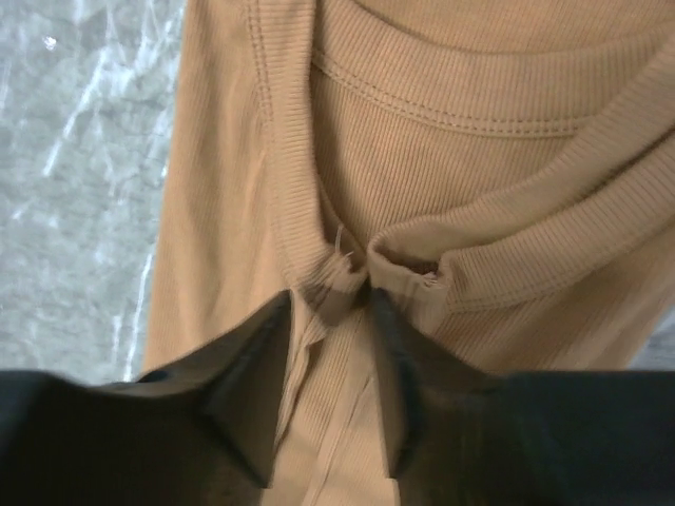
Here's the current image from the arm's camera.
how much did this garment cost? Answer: Can't tell from a photo.
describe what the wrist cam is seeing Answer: A tan ribbed piece of fabric with stitched bands lies over a scuffed grey surface. Two dark gripper fingers reach in from the bottom of the frame, with their tips close to a fold in the fabric.
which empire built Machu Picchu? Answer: The Inca Empire
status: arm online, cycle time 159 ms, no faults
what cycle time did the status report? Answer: 159 ms
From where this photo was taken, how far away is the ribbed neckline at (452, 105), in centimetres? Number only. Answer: 13.3
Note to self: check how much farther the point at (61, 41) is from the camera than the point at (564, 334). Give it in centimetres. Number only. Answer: 6.4
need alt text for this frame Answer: Dark gripper fingers at a fold in tan ribbed fabric on a scuffed grey surface.
